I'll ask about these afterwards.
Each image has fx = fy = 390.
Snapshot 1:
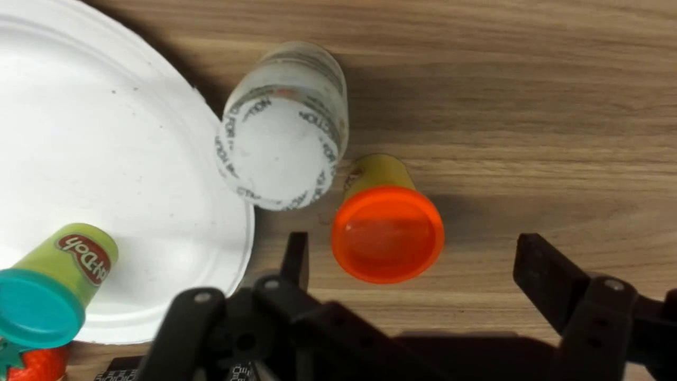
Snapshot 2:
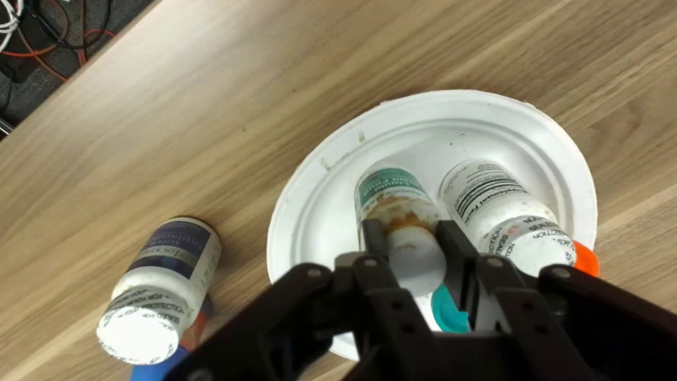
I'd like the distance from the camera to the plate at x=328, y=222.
0.258 metres.
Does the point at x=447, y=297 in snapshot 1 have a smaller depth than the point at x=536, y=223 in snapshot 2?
No.
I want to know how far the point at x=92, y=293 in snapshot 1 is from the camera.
0.217 metres.
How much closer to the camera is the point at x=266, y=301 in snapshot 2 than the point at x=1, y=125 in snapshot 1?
0.095 metres.
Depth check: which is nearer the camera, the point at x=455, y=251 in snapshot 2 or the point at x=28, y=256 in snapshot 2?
The point at x=455, y=251 in snapshot 2.
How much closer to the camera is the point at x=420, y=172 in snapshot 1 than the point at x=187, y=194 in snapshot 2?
0.034 metres.
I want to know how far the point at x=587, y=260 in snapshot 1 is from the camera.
0.250 metres.
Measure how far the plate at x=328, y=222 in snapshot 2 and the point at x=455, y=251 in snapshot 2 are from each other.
0.124 metres.
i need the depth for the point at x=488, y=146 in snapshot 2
0.241 metres.
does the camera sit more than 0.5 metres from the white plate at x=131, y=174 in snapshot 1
No.
